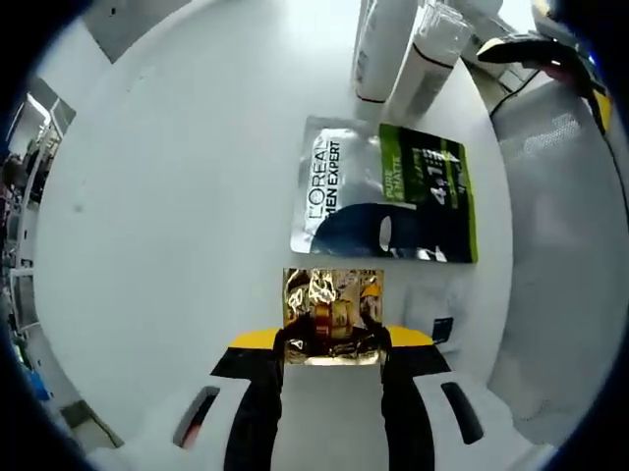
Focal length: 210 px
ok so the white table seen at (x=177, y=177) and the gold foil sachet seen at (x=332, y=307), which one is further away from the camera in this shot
the white table

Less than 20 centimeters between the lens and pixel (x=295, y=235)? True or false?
true

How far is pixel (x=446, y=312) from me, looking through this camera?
13.7 centimeters

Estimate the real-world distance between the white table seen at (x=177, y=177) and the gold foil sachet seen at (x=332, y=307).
17.5 centimeters

